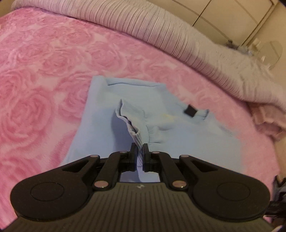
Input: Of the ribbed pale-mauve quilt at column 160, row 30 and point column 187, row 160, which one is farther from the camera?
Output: The ribbed pale-mauve quilt at column 160, row 30
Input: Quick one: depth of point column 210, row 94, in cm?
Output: 46.5cm
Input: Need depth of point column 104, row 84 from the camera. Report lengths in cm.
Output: 24.4cm
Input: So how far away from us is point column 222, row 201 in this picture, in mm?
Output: 42mm
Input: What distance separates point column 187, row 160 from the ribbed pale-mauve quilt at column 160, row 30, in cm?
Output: 50.3cm
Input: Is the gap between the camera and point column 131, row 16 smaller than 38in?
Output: Yes
